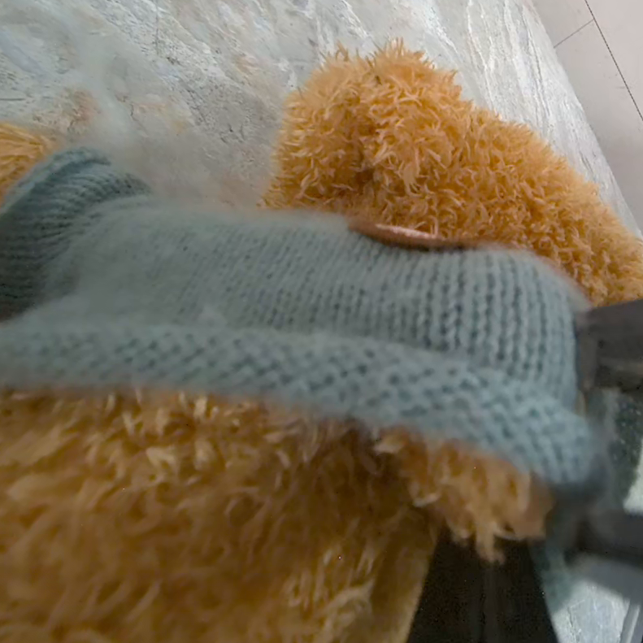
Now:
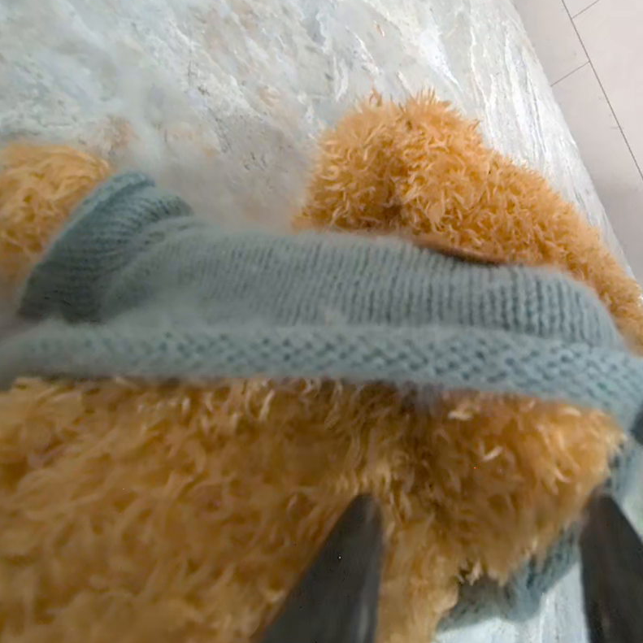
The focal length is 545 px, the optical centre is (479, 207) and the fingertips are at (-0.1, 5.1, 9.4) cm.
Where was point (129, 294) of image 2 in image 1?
[64, 283]
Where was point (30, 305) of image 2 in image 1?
out of view
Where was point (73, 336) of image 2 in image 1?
out of view
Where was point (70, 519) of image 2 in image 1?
out of view
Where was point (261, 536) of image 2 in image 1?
[193, 546]
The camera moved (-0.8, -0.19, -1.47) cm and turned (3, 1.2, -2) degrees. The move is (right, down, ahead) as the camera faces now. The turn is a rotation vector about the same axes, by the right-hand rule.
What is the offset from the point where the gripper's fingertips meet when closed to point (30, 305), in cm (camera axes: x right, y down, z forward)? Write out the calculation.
Same point in image 1: out of view, so can't triangulate
Depth by eye ≈ 14.1 cm
Right of the camera ≈ -11.6 cm
Down from the camera ≈ 2.3 cm
From the fingertips = (right, down, depth) − fingertips = (-11.6, 2.3, 14.1) − (-0.1, 5.1, 9.4) = (-11.5, -2.8, 4.7) cm
Would the fingertips close on that exact spot? no
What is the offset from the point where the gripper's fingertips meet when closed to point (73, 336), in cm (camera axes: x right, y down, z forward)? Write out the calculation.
Same point in image 1: out of view, so can't triangulate
Depth by eye ≈ 10.4 cm
Right of the camera ≈ -7.7 cm
Down from the camera ≈ 2.3 cm
From the fingertips = (right, down, depth) − fingertips = (-7.7, 2.3, 10.4) − (-0.1, 5.1, 9.4) = (-7.6, -2.8, 1.0) cm
Would the fingertips close on that exact spot? no
